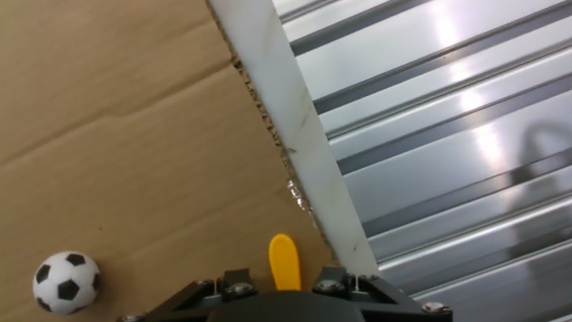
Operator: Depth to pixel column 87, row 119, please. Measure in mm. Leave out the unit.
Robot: 289
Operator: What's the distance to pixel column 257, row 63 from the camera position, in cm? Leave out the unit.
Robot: 28.3
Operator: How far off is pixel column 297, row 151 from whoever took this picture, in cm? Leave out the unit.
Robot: 27.8
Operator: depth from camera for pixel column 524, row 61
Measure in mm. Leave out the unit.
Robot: 265
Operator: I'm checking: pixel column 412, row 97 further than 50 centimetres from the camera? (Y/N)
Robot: N
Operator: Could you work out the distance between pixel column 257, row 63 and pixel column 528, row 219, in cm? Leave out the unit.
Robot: 18.4
